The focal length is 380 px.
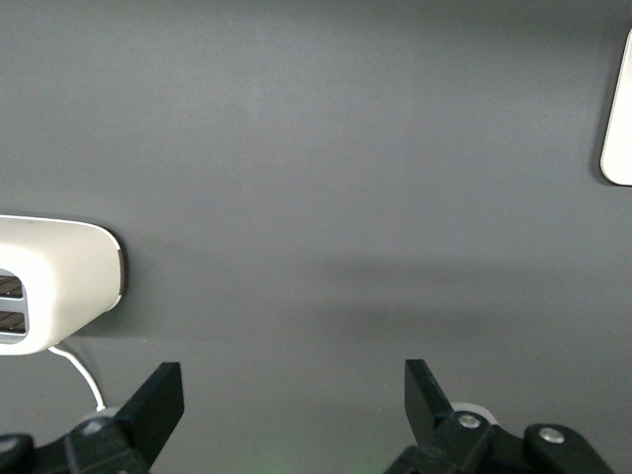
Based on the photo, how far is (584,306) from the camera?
1.916ft

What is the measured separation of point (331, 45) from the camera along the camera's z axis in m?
0.51

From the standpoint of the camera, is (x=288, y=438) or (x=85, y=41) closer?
(x=85, y=41)

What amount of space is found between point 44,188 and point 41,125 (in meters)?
0.09

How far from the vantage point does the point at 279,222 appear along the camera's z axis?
559 mm

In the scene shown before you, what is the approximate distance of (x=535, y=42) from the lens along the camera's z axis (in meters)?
0.51

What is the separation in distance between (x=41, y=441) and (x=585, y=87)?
1.00 m

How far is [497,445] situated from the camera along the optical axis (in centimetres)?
10.1

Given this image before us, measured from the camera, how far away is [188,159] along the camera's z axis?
0.54 m

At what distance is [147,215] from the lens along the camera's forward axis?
55.8 cm

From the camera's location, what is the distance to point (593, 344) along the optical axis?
1.958 feet

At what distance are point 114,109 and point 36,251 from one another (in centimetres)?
22.1

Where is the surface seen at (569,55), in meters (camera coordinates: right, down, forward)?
(0.335, -0.249, 0.508)

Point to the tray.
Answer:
(620, 128)

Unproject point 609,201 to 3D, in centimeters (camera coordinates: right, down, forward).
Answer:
(42.2, -5.7, 55.0)

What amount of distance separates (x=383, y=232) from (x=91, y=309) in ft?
1.35

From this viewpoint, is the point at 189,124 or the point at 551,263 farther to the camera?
the point at 551,263
